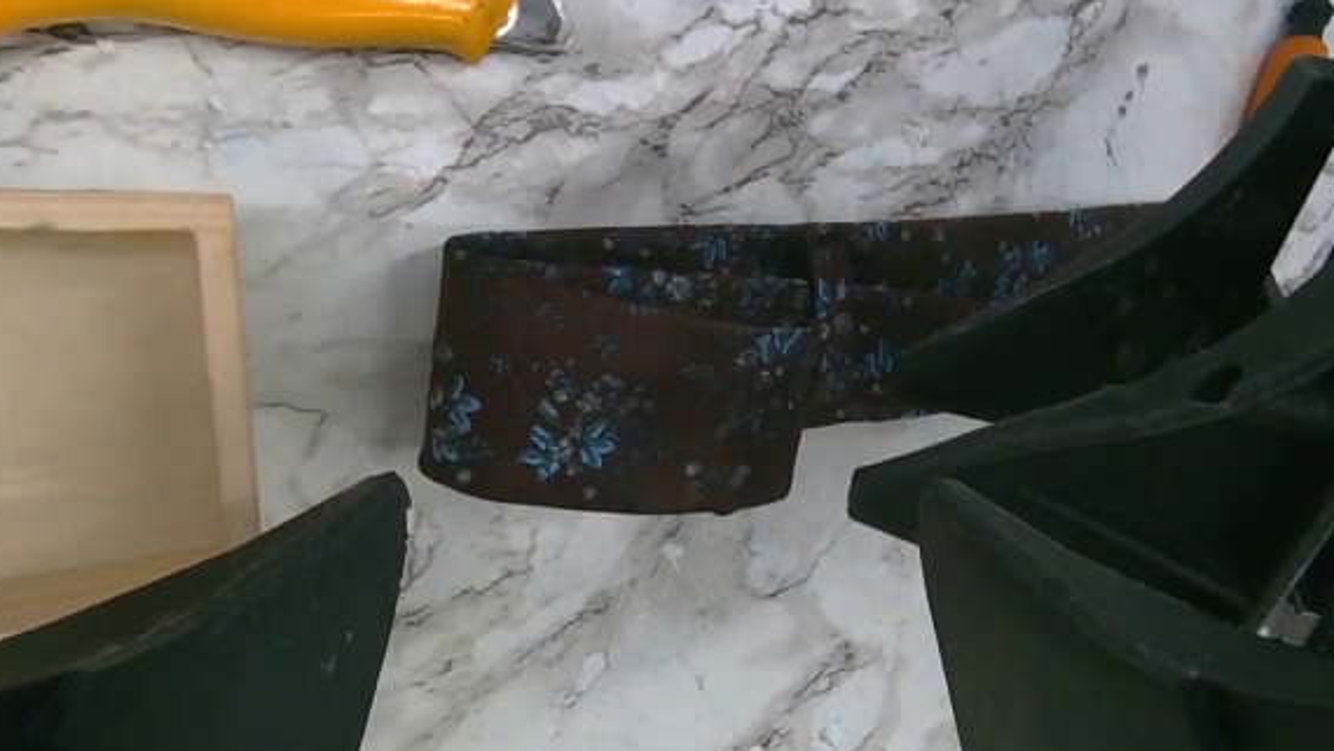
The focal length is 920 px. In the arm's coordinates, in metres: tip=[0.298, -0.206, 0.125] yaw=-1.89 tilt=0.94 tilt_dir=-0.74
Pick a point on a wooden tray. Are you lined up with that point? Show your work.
Wooden tray: at (99, 424)
Where the gripper would land, going straight down: (534, 459)
Error right in the image ≈ -0.086 m
Error up in the image ≈ 0.007 m
Image right, in the arm's axes = (cos(yaw), sin(yaw)) = (cos(-1.89), sin(-1.89)) = (-0.314, -0.949)
Image up, in the arm's axes = (-sin(yaw), cos(yaw)) = (0.949, -0.314)
Move = error right × image right + error up × image up = -0.086 × (-0.314, -0.949) + 0.007 × (0.949, -0.314) = (0.034, 0.079) m
New position = tip + move = (0.298, -0.206) + (0.034, 0.079) = (0.332, -0.127) m
Distance to move = √(0.034² + 0.079²) = 0.086 m
Lined up (within 0.02 m)? 0.086 ≥ 0.02, so no
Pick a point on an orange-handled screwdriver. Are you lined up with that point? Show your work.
Orange-handled screwdriver: at (1311, 15)
Where the gripper would land, going straight down: (534, 459)
Error right in the image ≈ 0.361 m
Error up in the image ≈ 0.168 m
Image right, in the arm's axes = (cos(yaw), sin(yaw)) = (cos(-1.89), sin(-1.89)) = (-0.314, -0.949)
Image up, in the arm's axes = (-sin(yaw), cos(yaw)) = (0.949, -0.314)
Move = error right × image right + error up × image up = 0.361 × (-0.314, -0.949) + 0.168 × (0.949, -0.314) = (0.046, -0.395) m
New position = tip + move = (0.298, -0.206) + (0.046, -0.395) = (0.344, -0.601) m
Distance to move = √(0.046² + (-0.395)²) = 0.398 m
Lined up (within 0.02 m)? 0.398 ≥ 0.02, so no
